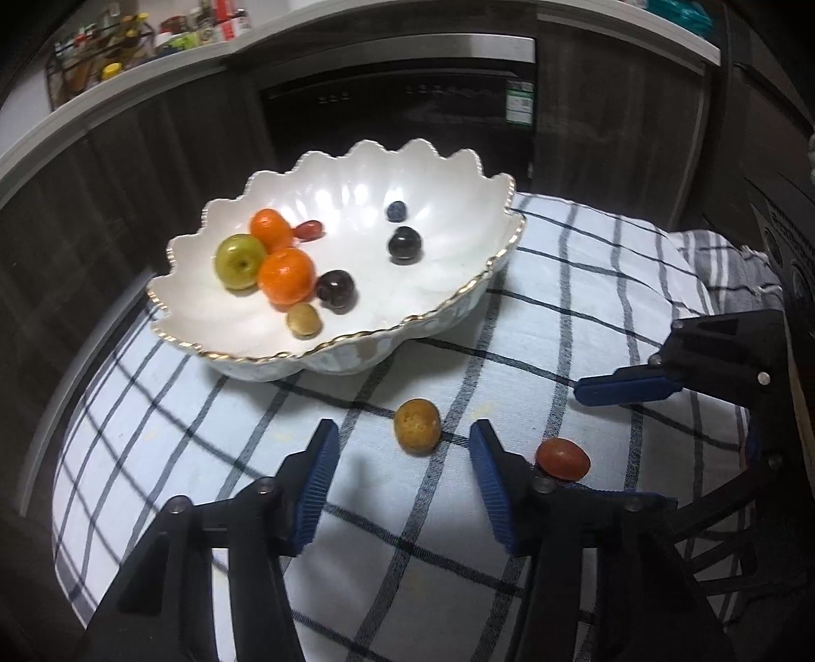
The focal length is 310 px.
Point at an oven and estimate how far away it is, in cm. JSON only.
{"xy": [407, 112], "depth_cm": 47.0}
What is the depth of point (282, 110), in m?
0.513
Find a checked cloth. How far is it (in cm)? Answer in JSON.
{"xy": [585, 284], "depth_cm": 21.4}
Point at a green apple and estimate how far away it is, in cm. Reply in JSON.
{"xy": [239, 261], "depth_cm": 21.7}
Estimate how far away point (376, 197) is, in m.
0.297
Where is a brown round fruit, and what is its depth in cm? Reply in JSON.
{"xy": [416, 425], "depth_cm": 14.3}
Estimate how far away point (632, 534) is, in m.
0.051
